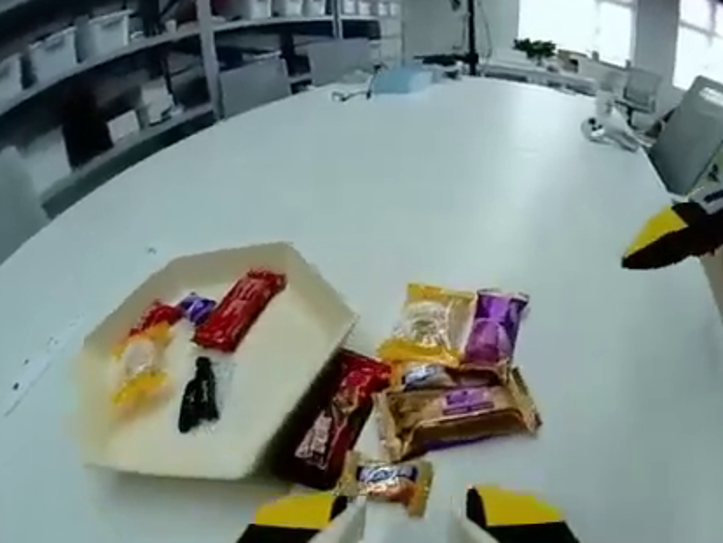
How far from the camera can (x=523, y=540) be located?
0.200ft

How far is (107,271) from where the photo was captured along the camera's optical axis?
0.38m

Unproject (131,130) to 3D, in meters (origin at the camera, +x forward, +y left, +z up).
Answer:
(1.859, 1.434, 0.930)

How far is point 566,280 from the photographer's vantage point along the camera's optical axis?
10.68 inches

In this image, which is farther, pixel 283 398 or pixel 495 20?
pixel 495 20

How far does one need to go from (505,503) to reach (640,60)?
220.01 inches

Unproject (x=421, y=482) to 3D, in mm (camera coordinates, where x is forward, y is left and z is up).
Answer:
(152, -27, -99)

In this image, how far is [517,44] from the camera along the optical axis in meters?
2.86

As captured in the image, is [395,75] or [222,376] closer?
[222,376]

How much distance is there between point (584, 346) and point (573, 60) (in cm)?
343.7

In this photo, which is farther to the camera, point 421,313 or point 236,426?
point 421,313

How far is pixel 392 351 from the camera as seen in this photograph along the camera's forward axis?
0.714 ft

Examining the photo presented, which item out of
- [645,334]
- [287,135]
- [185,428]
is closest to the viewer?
[185,428]

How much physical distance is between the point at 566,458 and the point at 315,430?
0.441ft

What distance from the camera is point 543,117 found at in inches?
30.68

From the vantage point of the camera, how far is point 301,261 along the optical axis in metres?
0.27

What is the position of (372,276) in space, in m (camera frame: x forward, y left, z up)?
(0.297, -0.009, -0.004)

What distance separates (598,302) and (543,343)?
0.239 ft

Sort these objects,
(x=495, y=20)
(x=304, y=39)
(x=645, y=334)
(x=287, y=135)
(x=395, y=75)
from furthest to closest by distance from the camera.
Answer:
1. (x=495, y=20)
2. (x=304, y=39)
3. (x=395, y=75)
4. (x=287, y=135)
5. (x=645, y=334)

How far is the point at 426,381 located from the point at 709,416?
20.0 cm

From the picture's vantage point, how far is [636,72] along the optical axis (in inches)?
116.77

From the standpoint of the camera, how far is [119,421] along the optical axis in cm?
19.3

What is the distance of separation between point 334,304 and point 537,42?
3857mm
